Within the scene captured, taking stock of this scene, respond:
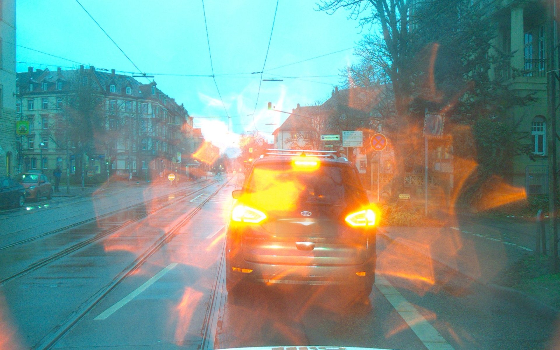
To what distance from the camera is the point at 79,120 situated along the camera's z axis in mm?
54637

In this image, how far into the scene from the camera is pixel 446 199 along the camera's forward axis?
788 inches

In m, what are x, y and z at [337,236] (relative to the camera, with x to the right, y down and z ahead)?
(0.58, 0.67, 5.13)

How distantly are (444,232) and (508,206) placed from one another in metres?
5.29

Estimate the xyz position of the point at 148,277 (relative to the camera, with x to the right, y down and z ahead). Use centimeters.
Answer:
(-200, 147, 692)

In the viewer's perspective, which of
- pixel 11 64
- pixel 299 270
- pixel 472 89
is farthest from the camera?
pixel 11 64

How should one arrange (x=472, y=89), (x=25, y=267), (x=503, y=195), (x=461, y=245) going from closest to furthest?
(x=25, y=267), (x=461, y=245), (x=503, y=195), (x=472, y=89)

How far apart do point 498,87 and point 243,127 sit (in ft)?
97.9

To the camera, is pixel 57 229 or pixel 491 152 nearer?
pixel 57 229

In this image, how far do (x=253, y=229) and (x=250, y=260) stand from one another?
32cm

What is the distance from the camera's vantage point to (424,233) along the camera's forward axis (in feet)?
41.6

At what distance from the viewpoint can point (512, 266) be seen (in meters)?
7.79

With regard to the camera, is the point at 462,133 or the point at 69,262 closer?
the point at 69,262

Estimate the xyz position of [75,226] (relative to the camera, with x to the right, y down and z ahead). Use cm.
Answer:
(-593, 148, 1340)

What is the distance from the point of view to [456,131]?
55.6ft

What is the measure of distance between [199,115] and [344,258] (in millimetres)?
43241

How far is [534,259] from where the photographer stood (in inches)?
328

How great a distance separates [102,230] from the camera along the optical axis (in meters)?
12.7

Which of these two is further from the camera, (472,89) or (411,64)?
(472,89)

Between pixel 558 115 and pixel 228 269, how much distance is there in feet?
16.4

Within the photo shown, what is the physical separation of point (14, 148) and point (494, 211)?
34801 millimetres

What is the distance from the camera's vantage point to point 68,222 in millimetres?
14648

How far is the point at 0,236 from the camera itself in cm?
1154
